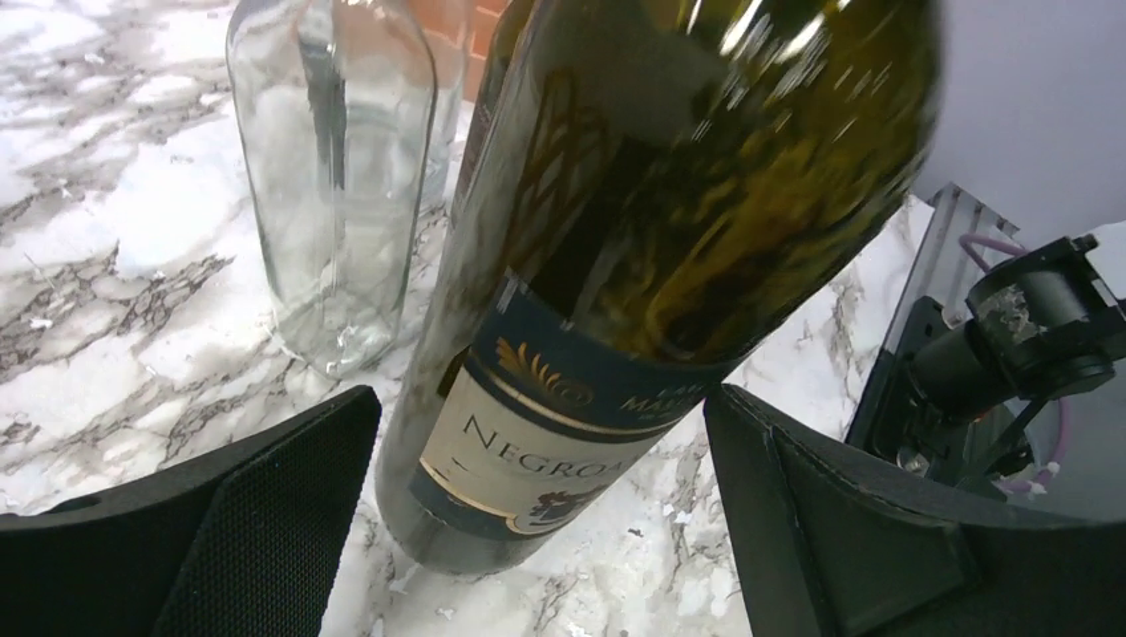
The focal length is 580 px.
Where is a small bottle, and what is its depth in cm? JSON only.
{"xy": [329, 60], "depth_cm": 16.8}
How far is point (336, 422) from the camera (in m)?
0.122
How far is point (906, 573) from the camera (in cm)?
6.6
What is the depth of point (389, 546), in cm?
28.5
